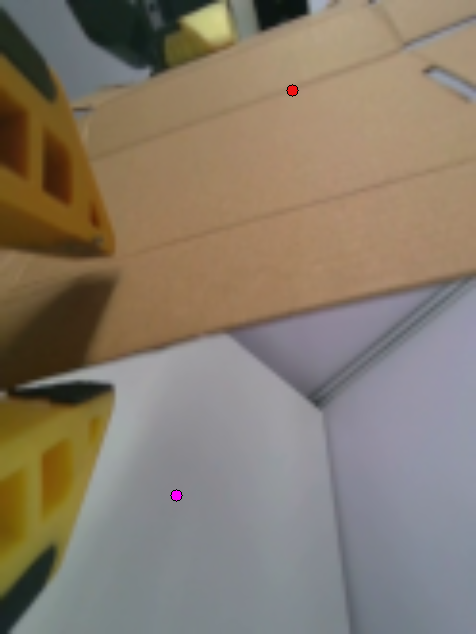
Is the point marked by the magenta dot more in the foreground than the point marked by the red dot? no
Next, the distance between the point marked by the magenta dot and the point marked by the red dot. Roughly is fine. 430 millimetres
